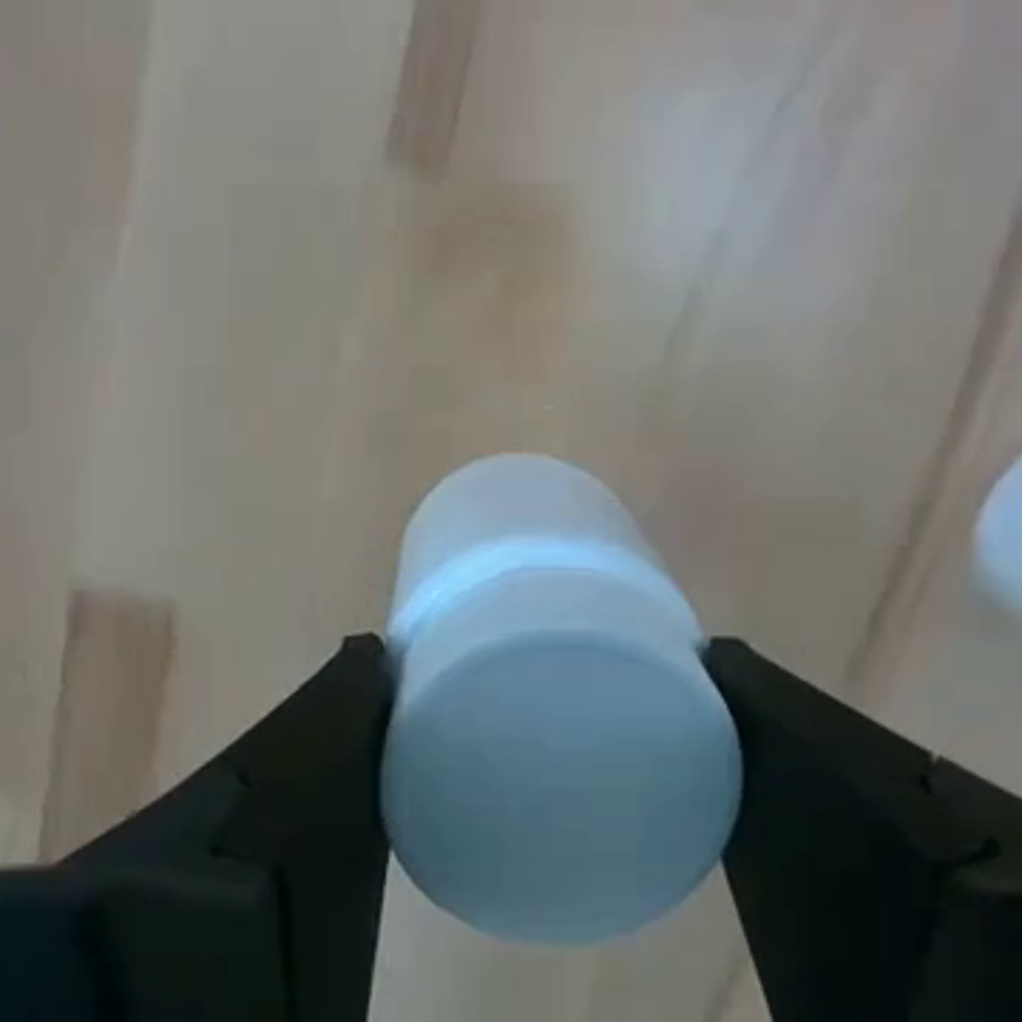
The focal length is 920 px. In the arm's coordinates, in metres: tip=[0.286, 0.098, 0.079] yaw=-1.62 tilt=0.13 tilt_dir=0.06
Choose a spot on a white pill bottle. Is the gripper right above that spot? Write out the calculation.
White pill bottle: at (557, 708)
Where the gripper would land: (548, 679)
Offset right in the image ≈ -0.001 m
Offset up in the image ≈ 0.005 m, after correcting for the viewing angle (in raw pixels, the point is below the landing spot)
Image right, in the arm's axes = (cos(yaw), sin(yaw)) = (cos(-1.62), sin(-1.62)) = (-0.049, -0.999)
Image up, in the arm's axes = (-sin(yaw), cos(yaw)) = (0.999, -0.049)
Move = offset right × image right + offset up × image up = -0.001 × (-0.049, -0.999) + 0.005 × (0.999, -0.049) = (0.005, 0.001) m
Goal = tip + move = (0.286, 0.098) + (0.005, 0.001) = (0.291, 0.099) m
Length of the move = √(0.005² + 0.001²) = 0.005 m
Lined up (within 0.02 m)? 0.005 < 0.02, so yes
